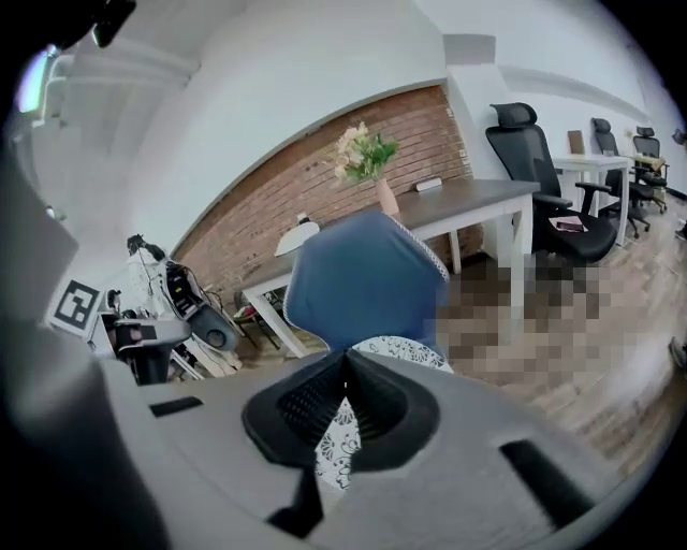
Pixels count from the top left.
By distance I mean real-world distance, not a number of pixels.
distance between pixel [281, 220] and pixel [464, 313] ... 1.56 m
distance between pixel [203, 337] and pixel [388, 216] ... 1.64 m
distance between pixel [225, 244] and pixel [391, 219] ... 1.87 m
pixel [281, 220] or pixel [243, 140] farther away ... Pixel [281, 220]
